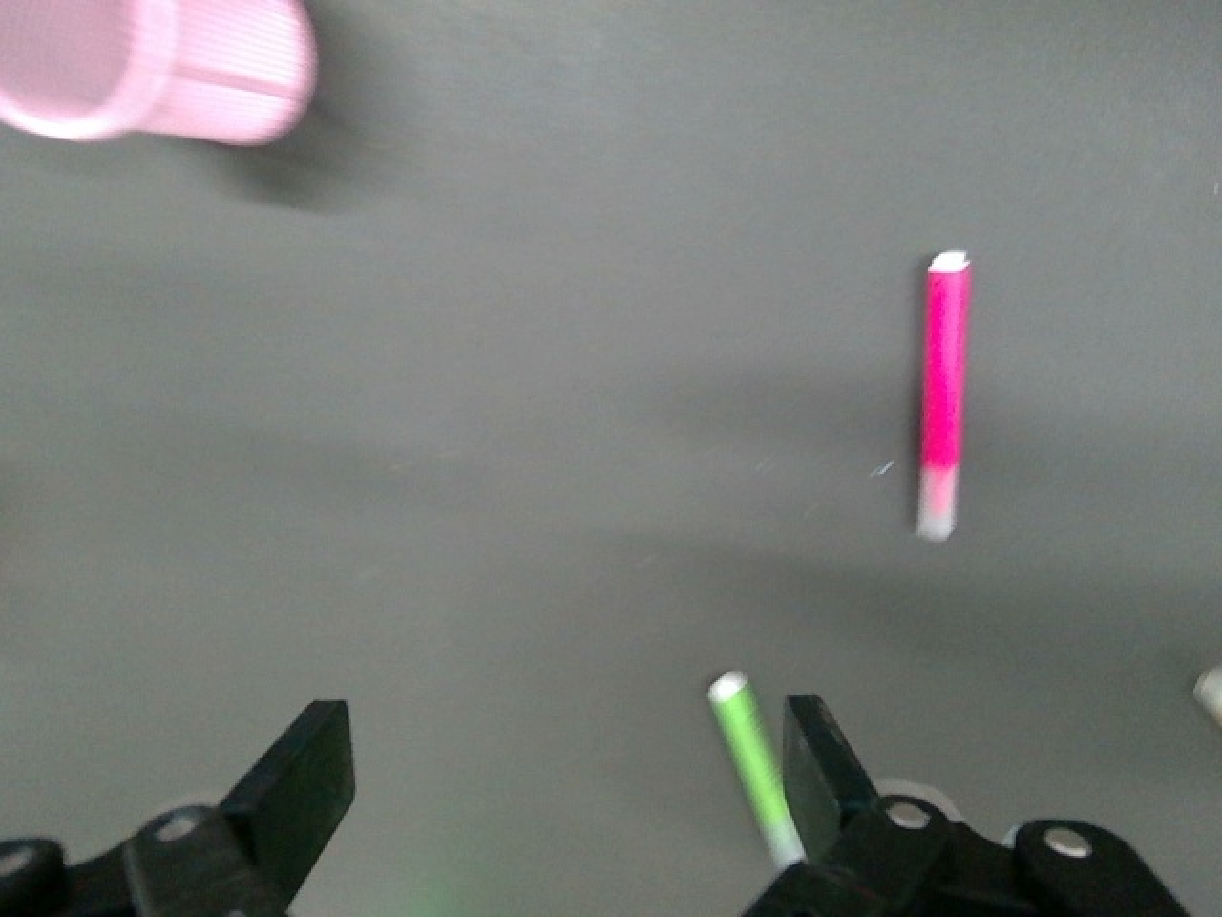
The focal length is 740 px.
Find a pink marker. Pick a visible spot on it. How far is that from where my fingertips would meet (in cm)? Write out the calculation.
Where the fingertips would meet: pixel (570, 746), depth ~ 16.4 cm
Pink marker: pixel (948, 287), depth ~ 32.2 cm
Forward = object depth - fingertip depth = 32.2 - 16.4 = 15.8 cm
Right of the fingertips ~ 15.5 cm
Down from the fingertips ~ -14.1 cm
Total distance = sqrt(forward**2 + right**2 + down**2) = sqrt(15.8**2 + 15.5**2 + (-14.1)**2) = 26.2 cm
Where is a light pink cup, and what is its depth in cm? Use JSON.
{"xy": [218, 71], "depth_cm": 27.5}
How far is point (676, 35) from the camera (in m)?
0.309
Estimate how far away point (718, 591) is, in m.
0.397
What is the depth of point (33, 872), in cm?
9.5
